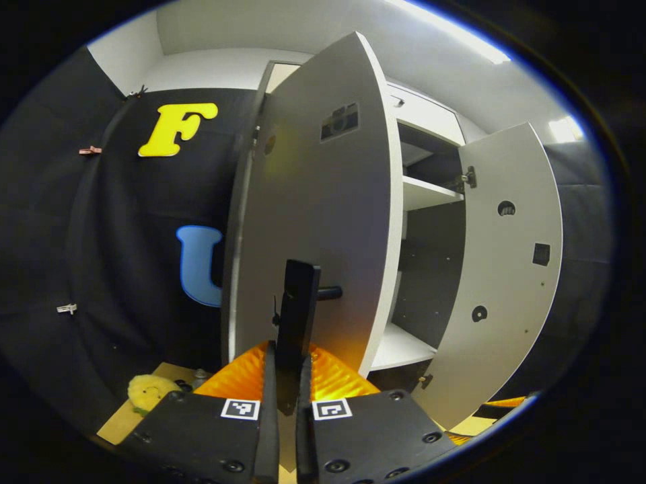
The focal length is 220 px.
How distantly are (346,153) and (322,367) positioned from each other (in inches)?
5.67

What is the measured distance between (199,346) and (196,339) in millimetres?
37

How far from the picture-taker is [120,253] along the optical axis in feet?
1.626

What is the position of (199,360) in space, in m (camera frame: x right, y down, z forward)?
(-0.431, 0.503, 0.581)

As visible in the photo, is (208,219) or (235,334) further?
(208,219)

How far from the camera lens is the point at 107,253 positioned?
0.474 metres

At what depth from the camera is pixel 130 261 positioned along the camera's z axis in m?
0.510

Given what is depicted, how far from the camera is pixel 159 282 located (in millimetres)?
547

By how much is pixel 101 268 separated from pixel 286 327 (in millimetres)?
851

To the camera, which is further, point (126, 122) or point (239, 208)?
point (126, 122)

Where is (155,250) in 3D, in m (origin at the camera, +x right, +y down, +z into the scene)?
(-0.538, 0.030, 0.545)

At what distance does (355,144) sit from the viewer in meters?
0.125

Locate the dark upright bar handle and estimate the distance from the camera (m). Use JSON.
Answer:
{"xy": [297, 316], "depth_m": 0.104}

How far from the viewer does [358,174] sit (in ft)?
0.404

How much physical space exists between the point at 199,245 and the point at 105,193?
1.554ft

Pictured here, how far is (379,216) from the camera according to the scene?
10.9cm

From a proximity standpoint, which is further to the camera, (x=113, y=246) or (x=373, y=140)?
(x=113, y=246)

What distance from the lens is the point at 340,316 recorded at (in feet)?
0.412
